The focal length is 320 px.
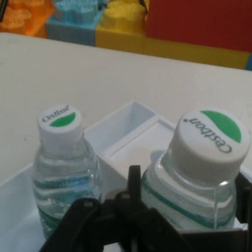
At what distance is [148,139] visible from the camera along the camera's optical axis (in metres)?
0.381

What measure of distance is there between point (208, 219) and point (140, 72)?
0.492 metres

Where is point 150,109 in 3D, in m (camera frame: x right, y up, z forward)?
(0.032, 0.021, 0.419)

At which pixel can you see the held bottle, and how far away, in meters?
(201, 163), 0.143 meters

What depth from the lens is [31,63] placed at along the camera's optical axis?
62.0cm

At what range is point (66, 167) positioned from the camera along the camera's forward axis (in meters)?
0.246

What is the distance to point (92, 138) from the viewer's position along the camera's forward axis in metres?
0.398

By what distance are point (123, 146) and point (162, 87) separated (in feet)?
0.836

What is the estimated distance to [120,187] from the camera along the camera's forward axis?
34.6cm

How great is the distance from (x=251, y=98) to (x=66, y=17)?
0.615m

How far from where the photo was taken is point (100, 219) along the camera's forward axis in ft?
0.423

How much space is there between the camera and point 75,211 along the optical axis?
0.126 m

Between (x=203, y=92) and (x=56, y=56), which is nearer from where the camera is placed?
(x=203, y=92)

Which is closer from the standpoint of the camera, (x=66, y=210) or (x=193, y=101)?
(x=66, y=210)

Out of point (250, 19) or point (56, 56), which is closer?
point (56, 56)

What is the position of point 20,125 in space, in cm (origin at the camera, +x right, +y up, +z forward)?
(-16.3, 0.0, 49.2)

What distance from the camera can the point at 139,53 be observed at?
964 mm

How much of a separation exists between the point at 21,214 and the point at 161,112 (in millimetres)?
280
